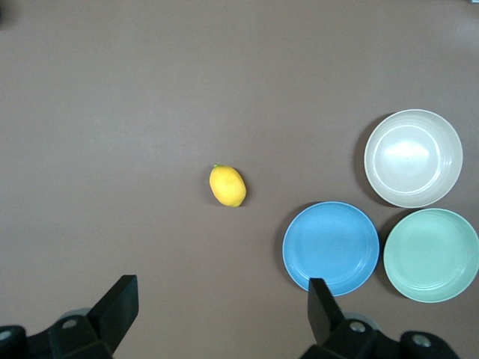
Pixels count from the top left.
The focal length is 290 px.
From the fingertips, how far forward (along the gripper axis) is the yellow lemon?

38.8cm

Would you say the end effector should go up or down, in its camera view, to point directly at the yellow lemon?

up

